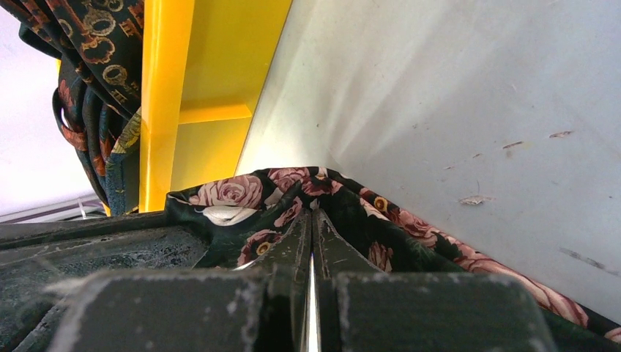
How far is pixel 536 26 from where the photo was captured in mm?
79

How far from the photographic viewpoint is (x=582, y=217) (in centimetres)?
8.0

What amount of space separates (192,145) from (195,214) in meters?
0.06

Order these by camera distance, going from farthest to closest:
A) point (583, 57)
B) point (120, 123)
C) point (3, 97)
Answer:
point (3, 97) → point (120, 123) → point (583, 57)

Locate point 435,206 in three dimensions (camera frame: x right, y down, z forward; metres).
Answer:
(0.043, 0.011, 0.111)

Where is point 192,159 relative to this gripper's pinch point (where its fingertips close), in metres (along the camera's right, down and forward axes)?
(-0.063, -0.027, 0.017)

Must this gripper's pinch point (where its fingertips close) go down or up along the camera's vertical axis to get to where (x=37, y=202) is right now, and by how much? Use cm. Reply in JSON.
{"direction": "down", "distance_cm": 2.7}

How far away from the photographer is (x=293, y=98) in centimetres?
15.3

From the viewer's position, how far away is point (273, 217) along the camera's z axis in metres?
0.12

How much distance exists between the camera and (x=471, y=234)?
4.07 inches

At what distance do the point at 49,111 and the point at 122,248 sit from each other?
46.1 centimetres

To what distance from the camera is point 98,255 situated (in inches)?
3.78

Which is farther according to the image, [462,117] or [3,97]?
[3,97]

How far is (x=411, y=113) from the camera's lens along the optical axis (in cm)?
10.9

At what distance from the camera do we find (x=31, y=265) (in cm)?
8.8

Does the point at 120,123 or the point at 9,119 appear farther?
the point at 9,119

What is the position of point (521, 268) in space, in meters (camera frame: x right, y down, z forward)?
(0.063, 0.028, 0.094)

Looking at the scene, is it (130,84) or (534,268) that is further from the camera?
(130,84)

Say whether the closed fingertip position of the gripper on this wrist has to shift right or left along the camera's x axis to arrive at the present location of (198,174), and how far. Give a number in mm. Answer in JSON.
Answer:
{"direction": "left", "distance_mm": 65}

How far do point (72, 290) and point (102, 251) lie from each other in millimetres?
13

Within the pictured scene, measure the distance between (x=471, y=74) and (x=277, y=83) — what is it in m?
0.10

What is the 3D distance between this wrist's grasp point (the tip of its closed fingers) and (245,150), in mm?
72

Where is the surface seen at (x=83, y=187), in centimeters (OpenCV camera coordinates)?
(-41.6, 2.0, 56.5)

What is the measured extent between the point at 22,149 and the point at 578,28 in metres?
0.61

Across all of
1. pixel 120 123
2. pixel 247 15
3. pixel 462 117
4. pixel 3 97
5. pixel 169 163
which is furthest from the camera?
pixel 3 97

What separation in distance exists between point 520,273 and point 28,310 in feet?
0.48

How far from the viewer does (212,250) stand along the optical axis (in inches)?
4.44
